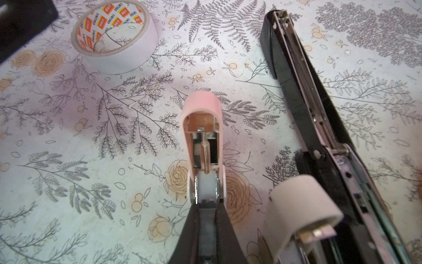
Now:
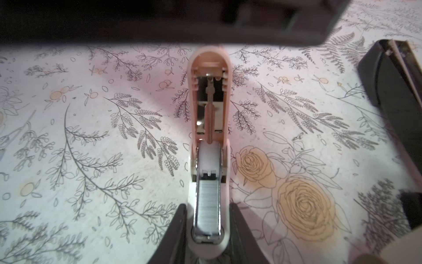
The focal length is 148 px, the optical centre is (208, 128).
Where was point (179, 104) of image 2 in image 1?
[101, 142]
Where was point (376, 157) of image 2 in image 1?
[278, 129]
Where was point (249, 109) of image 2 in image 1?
[170, 123]
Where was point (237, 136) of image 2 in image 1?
[163, 155]
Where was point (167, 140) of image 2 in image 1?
[98, 186]
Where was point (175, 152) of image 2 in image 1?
[109, 194]
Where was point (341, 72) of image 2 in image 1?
[247, 50]
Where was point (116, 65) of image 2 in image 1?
[20, 120]
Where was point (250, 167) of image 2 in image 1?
[179, 181]
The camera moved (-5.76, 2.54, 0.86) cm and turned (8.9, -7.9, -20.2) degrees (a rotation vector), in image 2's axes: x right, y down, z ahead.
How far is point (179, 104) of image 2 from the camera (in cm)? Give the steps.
Same point in image 1: (101, 142)
Lens distortion: small
Corrected for the turn = (101, 142) rotated by (-8.9, 7.9, 20.2) degrees = (126, 131)
Disparity in x = 126 - 179 = -53 px
Pixels from centre = 126 - 208 = -82 px
Depth = (focal length × move right - pixels from centre × move ahead) / disparity = (148 × (-5.76) - (-82) × 0.86) / (-53) = (-852.48 - (-70.52)) / (-53) = -781.96 / (-53) = 14.8 cm
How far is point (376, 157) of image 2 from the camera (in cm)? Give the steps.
Same point in image 1: (278, 129)
Lens distortion: small
Corrected for the turn = (278, 129) rotated by (-8.9, 7.9, 20.2) degrees = (297, 184)
Disparity in x = 297 - 376 = -79 px
Pixels from centre = 297 - 208 = 89 px
Depth = (focal length × move right - pixels from centre × move ahead) / disparity = (148 × (-5.76) - 89 × 0.86) / (-79) = (-852.48 - 76.54) / (-79) = -929.02 / (-79) = 11.8 cm
